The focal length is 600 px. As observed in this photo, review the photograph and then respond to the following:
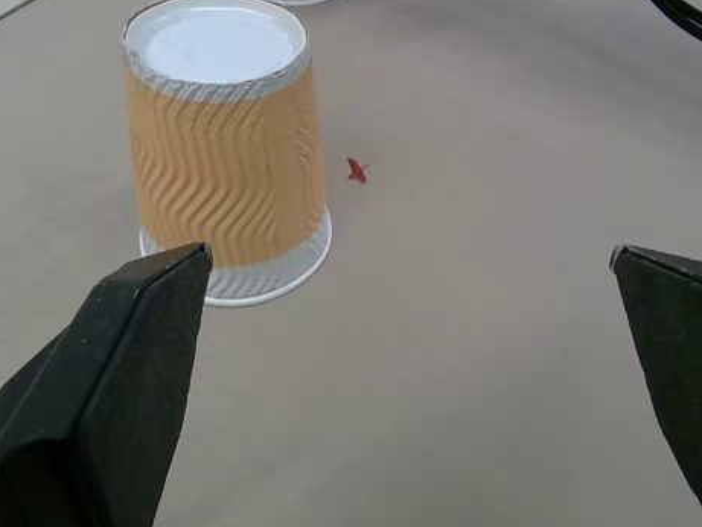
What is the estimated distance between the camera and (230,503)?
0.566 feet

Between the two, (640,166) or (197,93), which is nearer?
(197,93)

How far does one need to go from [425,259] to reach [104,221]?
5.02 inches

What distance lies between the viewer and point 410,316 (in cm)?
21.8

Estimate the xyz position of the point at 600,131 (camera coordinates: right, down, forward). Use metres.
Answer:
(0.124, -0.065, 0.292)

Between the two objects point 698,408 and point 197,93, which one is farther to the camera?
point 197,93

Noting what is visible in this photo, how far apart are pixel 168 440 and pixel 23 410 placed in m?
0.024

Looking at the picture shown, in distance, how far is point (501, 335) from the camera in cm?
21.3

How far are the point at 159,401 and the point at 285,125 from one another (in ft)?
0.410

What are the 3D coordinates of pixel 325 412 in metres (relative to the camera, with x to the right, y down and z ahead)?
(-0.008, 0.047, 0.192)

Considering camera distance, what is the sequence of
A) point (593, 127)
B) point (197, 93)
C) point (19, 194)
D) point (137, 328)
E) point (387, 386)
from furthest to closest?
point (593, 127) > point (19, 194) > point (387, 386) > point (197, 93) > point (137, 328)

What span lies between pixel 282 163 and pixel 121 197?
0.088 metres

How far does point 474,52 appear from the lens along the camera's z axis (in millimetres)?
332

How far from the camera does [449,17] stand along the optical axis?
0.356 meters

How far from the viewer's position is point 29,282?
0.715ft

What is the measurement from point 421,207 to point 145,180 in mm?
114

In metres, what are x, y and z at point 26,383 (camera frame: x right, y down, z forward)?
(-0.035, 0.013, 0.066)

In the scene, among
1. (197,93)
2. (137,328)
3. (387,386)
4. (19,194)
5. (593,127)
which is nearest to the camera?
(137,328)

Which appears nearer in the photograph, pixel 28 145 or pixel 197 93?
pixel 197 93

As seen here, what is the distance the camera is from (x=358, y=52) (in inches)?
12.84

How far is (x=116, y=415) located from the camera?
6.7cm

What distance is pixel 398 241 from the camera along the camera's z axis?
0.241 meters

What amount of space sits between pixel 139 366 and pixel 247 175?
0.127 metres
